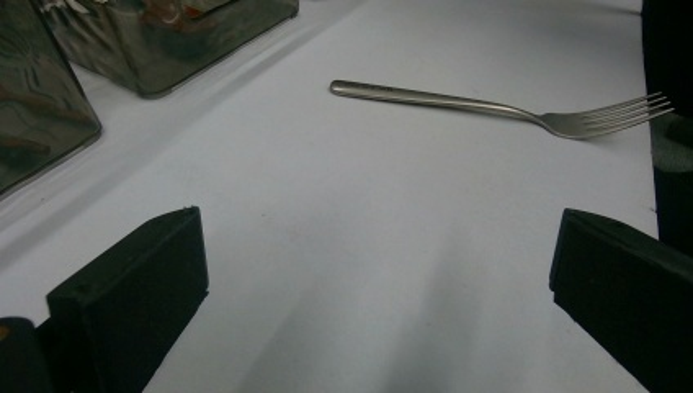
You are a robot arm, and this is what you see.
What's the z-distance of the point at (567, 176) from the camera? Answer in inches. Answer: 7.6 inches
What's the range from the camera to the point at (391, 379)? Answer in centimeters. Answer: 12.0 centimeters
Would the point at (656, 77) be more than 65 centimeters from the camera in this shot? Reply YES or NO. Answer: NO
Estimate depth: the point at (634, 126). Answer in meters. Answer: 0.225 meters
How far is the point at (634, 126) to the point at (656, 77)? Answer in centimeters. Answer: 12.3 centimeters
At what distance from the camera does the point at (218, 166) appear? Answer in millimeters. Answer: 174 millimeters
